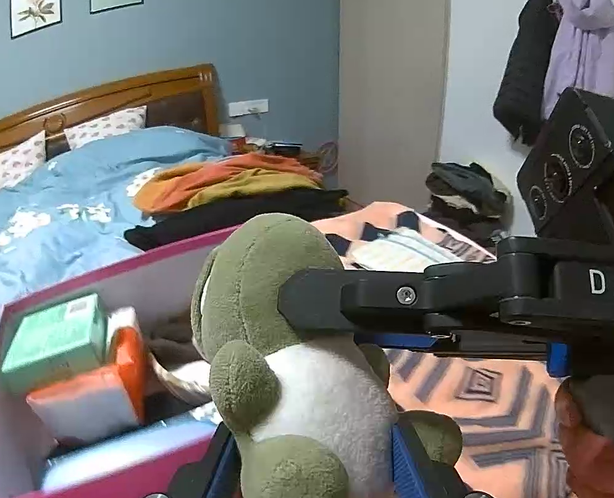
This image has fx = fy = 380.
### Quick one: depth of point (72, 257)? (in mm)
That's 862 millimeters.

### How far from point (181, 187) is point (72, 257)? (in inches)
About 13.7 inches.

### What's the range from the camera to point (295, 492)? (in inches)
That's 3.0 inches.

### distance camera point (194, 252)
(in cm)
It's 39.2 centimeters away.

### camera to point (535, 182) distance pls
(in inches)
Close to 5.5 inches.

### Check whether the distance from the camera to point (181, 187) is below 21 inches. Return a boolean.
False

